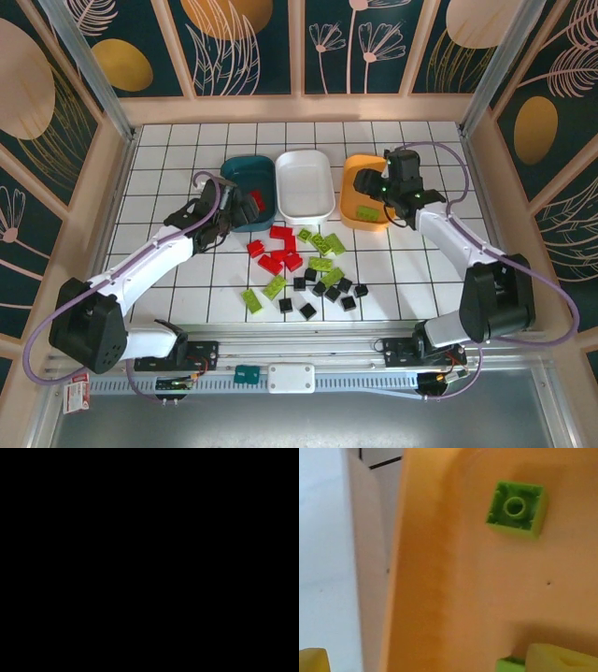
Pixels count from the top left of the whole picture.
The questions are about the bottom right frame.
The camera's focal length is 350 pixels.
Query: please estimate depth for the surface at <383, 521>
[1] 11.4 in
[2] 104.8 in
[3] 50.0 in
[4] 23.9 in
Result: [1] 11.4 in
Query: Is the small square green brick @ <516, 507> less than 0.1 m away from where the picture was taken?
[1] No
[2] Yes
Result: [1] No
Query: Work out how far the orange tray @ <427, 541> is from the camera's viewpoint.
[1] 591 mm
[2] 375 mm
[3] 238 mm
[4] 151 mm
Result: [3] 238 mm
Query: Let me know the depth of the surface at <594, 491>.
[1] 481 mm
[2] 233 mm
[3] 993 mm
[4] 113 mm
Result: [2] 233 mm
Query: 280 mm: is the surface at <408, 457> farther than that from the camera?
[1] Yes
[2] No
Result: [2] No
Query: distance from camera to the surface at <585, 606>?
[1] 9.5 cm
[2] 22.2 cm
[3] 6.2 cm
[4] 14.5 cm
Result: [2] 22.2 cm
